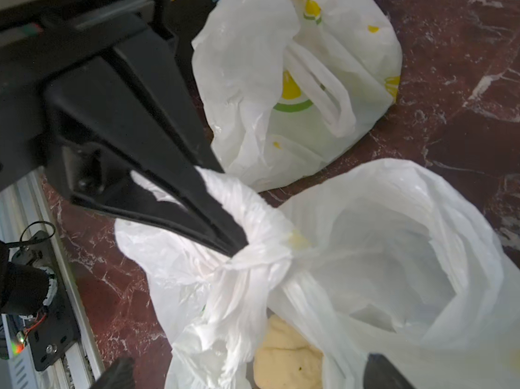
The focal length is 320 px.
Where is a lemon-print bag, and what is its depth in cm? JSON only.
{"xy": [297, 51], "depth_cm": 29.0}
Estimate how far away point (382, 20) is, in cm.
29.5
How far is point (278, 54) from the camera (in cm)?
27.5
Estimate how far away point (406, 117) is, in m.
0.372
